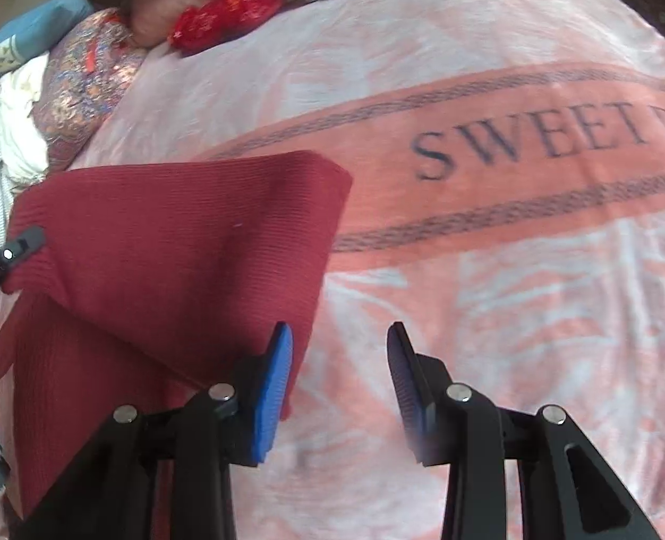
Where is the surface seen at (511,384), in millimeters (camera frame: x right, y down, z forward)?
(88, 58, 138)

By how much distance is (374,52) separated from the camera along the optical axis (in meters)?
0.257

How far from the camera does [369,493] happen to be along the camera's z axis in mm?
143

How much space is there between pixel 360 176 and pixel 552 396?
17.8cm

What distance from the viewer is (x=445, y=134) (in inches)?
7.85

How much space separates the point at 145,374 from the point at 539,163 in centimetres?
32.5

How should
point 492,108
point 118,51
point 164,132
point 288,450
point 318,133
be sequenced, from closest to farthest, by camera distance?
point 288,450, point 492,108, point 318,133, point 164,132, point 118,51

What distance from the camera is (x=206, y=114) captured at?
0.329 meters

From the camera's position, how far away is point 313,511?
0.148m

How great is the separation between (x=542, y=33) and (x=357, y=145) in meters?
0.221

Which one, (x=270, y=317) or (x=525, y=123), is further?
(x=525, y=123)

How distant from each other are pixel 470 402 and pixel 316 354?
117mm

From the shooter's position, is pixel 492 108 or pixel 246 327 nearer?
pixel 246 327

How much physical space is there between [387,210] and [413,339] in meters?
0.080

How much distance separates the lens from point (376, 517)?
0.136 metres

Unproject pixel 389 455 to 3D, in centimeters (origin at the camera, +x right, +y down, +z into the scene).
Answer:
(2.9, 9.6, 14.7)

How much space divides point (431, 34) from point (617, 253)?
0.824ft

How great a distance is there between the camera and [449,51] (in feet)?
0.738

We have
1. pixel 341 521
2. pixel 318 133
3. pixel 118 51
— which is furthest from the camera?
pixel 118 51

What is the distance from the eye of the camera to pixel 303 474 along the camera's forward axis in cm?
15.8

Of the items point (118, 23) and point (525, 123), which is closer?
point (525, 123)

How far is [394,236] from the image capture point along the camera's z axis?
189mm

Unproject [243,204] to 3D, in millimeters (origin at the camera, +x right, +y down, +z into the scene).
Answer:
(-52, -38, 183)
